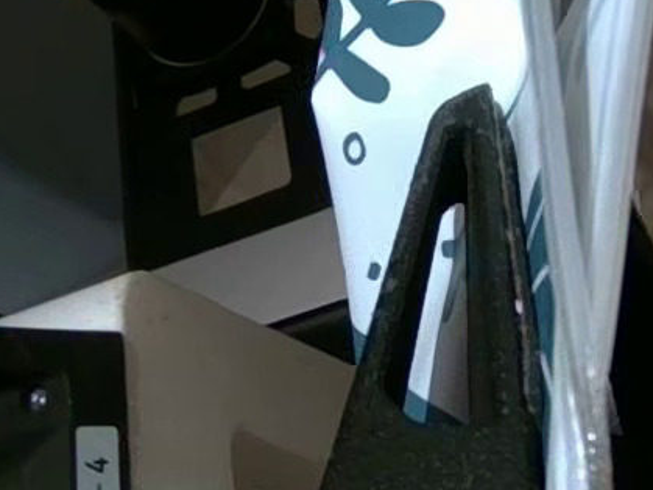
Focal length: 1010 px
Find the depth of pixel 119,309. Use inches. Tell me briefly.
The camera sees pixel 119,309 at a depth of 10.9 in.

Give me the range from the camera to pixel 261,198. Use inches. Tell me briefly.
Looking through the camera, pixel 261,198 is about 21.8 in away.

Work out how far pixel 290,89 is from pixel 50,170. Use inches. Answer in a sentence.
Pixel 50,170 lies at a distance from pixel 290,89 of about 24.1 in.

Depth estimate for pixel 156,442, please. Use inches. Answer in a sentence.
Relative to the camera, pixel 156,442 sits at a depth of 10.5 in.

Camera distance of pixel 290,89 in inches? Tell me briefly.
From the lens, pixel 290,89 is about 22.4 in away.

Looking at this photo, is pixel 180,384 farther from the camera than pixel 222,239? Write 1 for yes and 0 for no.
0

camera to pixel 50,170 distance pls
Use inches. Tell me briefly.
The scene depth at pixel 50,170 is 44.0 in.

